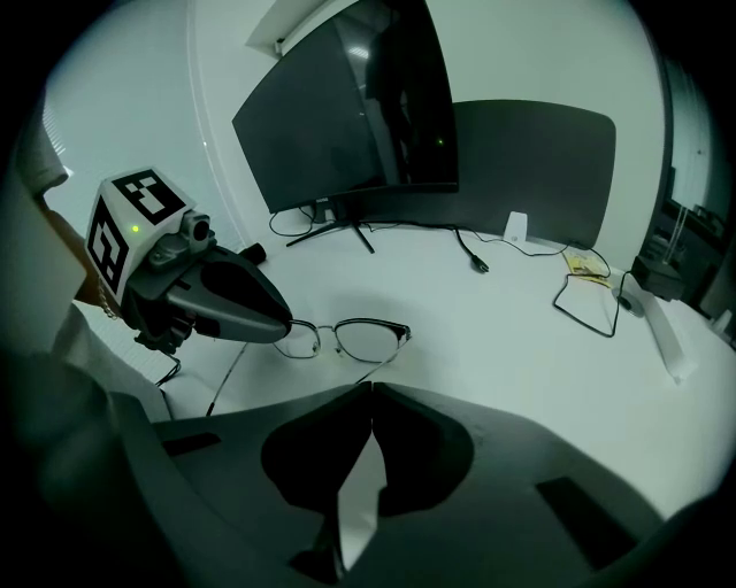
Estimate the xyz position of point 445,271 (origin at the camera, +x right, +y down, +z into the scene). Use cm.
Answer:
(11.3, -3.7, 25.2)

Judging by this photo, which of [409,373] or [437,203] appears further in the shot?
[437,203]

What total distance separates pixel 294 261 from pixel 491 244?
1.441 ft

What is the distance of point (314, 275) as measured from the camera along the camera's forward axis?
0.329 meters

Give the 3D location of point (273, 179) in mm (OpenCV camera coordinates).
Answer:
(-304, -363, 441)

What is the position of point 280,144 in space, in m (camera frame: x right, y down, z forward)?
(-0.234, -0.393, 0.335)

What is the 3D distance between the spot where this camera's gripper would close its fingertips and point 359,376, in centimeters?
5.3

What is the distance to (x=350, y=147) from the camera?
27.1 cm

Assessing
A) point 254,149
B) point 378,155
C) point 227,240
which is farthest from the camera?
point 227,240

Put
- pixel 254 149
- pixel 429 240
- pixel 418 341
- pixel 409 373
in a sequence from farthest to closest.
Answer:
pixel 254 149 → pixel 429 240 → pixel 418 341 → pixel 409 373

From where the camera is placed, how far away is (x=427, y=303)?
0.686 ft

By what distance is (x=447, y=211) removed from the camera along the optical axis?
346mm

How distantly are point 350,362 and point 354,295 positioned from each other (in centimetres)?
10.7

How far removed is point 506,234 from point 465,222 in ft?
0.301

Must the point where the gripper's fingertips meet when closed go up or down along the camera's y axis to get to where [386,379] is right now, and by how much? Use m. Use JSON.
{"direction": "down", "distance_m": 0.021}

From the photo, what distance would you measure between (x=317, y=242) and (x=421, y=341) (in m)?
0.416

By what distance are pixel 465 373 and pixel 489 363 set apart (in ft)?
0.084

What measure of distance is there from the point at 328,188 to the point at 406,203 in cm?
19.1

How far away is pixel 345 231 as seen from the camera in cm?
50.0

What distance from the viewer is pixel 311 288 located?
0.293m

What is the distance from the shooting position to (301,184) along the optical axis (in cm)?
39.7

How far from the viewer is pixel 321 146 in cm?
29.5

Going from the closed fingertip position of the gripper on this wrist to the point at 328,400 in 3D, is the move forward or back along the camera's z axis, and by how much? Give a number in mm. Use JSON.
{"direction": "back", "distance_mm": 23}

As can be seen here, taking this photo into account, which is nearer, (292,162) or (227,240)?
(292,162)

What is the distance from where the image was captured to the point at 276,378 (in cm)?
16.6

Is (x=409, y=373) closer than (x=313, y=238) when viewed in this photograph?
Yes

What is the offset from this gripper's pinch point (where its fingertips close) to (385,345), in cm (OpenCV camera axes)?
(1.9, -1.2, 3.6)
